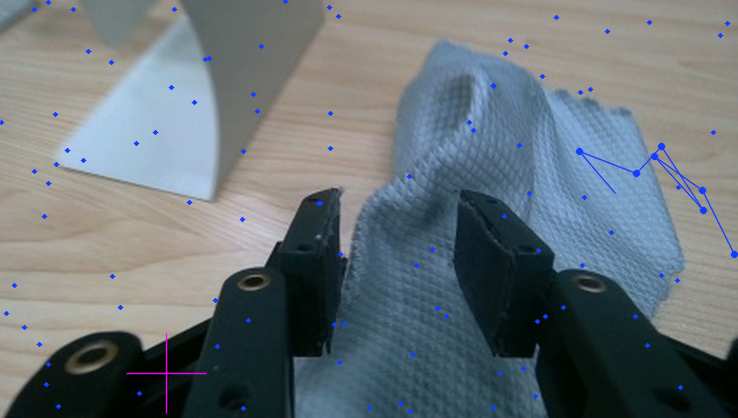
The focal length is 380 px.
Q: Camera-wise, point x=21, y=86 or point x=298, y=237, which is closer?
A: Point x=298, y=237
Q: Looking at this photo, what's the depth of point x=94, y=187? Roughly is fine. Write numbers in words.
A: Sixteen centimetres
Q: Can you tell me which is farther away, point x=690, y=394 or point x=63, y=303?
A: Point x=63, y=303
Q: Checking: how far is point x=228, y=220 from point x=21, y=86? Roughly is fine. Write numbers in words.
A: Sixteen centimetres
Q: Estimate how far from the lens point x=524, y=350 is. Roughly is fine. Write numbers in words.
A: Eight centimetres
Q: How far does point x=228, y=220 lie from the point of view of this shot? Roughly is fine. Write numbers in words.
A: Fifteen centimetres
